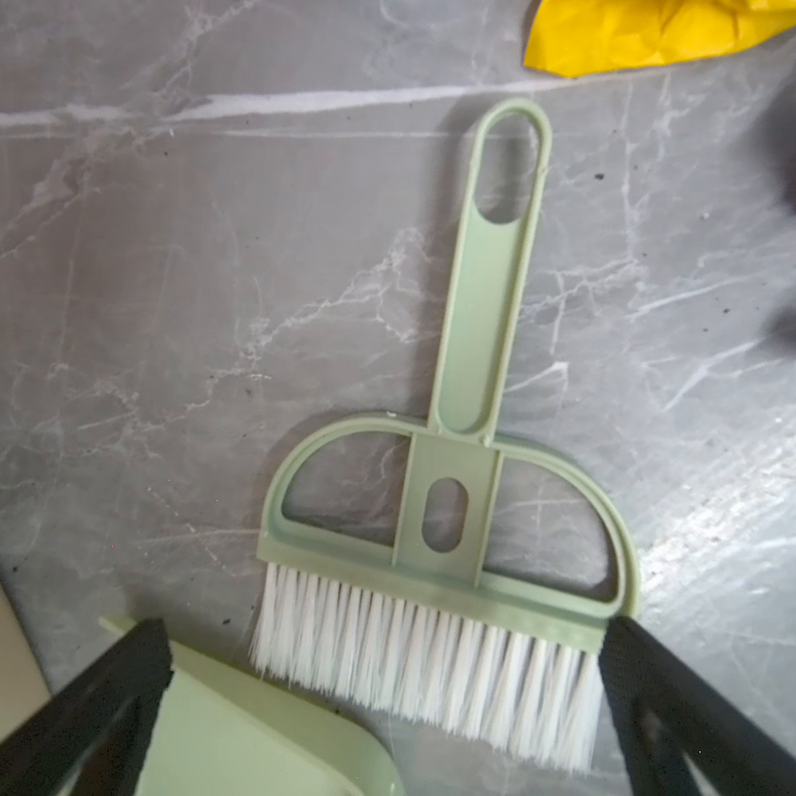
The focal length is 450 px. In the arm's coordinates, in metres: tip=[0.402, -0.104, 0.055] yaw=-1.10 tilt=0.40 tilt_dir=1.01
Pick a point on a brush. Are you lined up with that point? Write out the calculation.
Brush: at (454, 525)
Spot straight below the gripper: (412, 549)
Gap right in the image ≈ 0.012 m
Gap up in the image ≈ 0.008 m
Image right, in the arm's axes = (cos(yaw), sin(yaw)) = (cos(-1.10), sin(-1.10)) = (0.454, -0.891)
Image up, in the arm's axes = (-sin(yaw), cos(yaw)) = (0.891, 0.454)
Move = gap right * image right + gap up * image up = 0.012 * (0.454, -0.891) + 0.008 * (0.891, 0.454) = (0.013, -0.007) m
New position = tip + move = (0.402, -0.104) + (0.013, -0.007) = (0.415, -0.111) m
Distance to move = sqrt(0.013^2 + (-0.007)^2) = 0.015 m
Lined up (within 0.02 m)? 0.015 < 0.02, so yes
